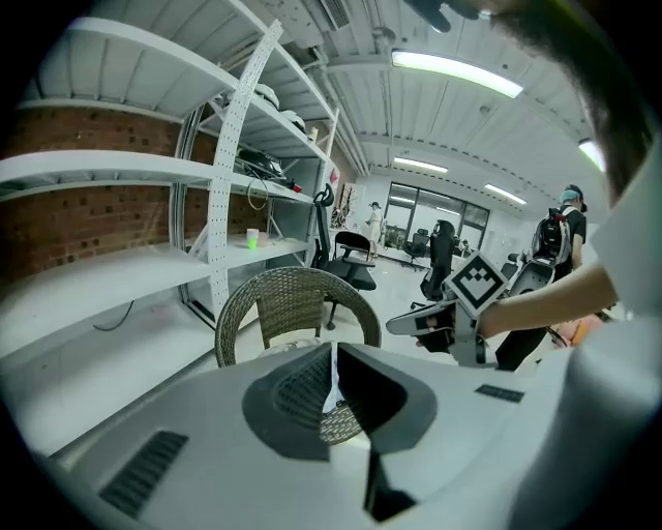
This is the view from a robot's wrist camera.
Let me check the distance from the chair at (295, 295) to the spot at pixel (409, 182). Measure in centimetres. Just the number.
530
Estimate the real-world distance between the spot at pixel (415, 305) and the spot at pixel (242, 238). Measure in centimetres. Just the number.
214
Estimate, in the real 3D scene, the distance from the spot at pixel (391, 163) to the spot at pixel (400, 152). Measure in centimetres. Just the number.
80
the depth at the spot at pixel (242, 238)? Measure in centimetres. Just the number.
120
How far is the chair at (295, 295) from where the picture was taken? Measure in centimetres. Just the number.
60
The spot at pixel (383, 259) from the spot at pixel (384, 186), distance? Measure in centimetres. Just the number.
235
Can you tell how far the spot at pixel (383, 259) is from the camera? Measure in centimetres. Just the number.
486
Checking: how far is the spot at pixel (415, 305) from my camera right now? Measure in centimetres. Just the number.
192
